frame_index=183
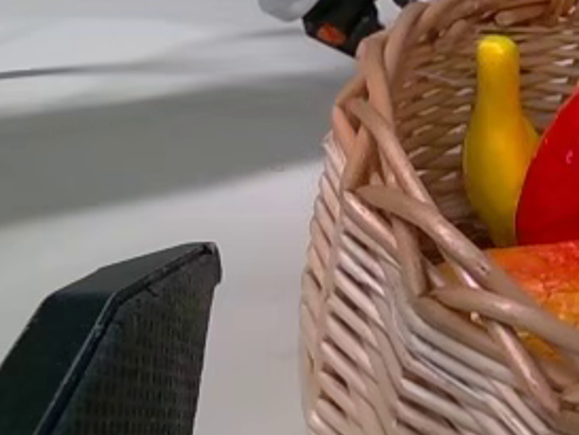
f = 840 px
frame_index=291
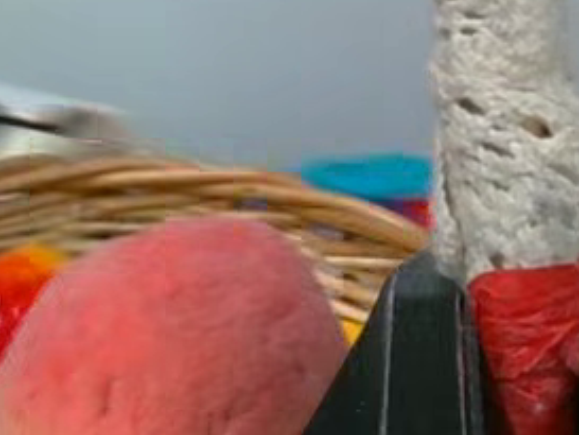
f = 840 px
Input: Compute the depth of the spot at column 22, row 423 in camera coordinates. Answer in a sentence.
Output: Its depth is about 14.0 centimeters.
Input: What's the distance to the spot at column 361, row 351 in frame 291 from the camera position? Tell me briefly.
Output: Depth: 6.9 centimeters.
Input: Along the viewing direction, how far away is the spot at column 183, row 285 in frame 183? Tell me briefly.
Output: 9.3 centimeters or so.
